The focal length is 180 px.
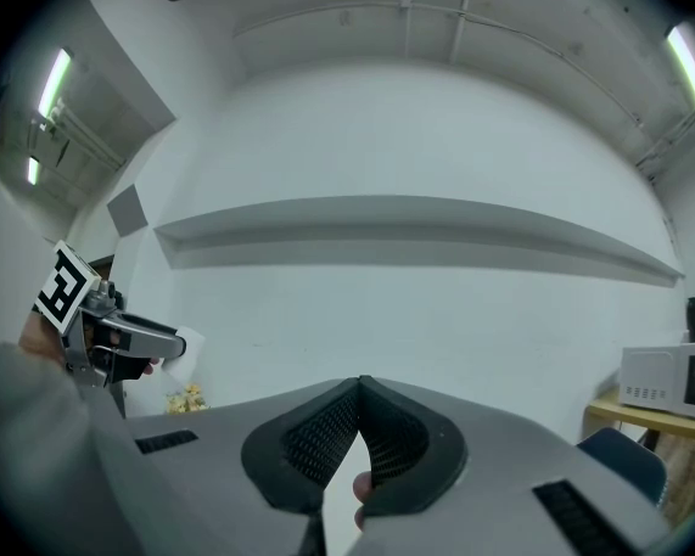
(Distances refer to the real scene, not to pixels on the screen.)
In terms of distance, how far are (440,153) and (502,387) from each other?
2.631ft

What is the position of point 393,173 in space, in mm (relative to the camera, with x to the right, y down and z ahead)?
(133, -310, 494)

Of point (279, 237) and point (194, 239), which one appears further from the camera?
point (194, 239)

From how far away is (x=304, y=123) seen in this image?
2.060 feet

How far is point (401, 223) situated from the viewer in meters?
0.606

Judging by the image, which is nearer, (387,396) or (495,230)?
(387,396)

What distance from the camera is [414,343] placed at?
511 millimetres

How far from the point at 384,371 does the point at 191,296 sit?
816mm

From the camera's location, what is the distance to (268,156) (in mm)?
589

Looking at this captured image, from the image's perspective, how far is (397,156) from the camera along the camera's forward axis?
0.515m

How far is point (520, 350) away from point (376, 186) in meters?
0.714

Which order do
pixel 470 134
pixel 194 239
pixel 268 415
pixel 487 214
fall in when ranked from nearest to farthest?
pixel 268 415, pixel 487 214, pixel 470 134, pixel 194 239

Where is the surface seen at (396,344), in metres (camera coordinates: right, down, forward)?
(0.145, 0.201, 0.517)

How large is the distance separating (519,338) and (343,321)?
60.7 cm

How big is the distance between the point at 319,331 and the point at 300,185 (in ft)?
1.480

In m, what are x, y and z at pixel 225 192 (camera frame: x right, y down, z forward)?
(-0.434, -0.306, 0.566)

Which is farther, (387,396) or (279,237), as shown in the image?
(279,237)

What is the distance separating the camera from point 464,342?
0.490m

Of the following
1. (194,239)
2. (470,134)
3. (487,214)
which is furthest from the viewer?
(194,239)

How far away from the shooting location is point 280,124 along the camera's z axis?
65.1cm

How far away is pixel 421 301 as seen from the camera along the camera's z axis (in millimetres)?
542

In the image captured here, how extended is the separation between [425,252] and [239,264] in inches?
26.83

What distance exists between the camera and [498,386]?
432 mm
